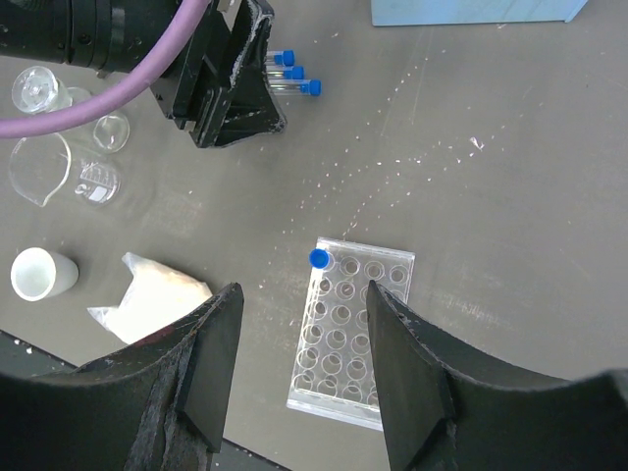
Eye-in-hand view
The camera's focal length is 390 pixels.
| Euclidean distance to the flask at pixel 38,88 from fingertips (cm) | 29 |
